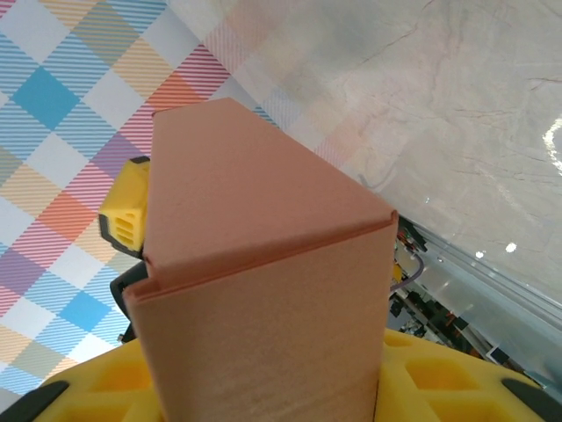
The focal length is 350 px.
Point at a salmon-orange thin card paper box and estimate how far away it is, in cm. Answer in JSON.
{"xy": [258, 312], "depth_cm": 5.0}
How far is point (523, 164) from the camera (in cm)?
17.4
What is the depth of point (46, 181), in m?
0.712
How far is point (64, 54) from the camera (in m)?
0.654
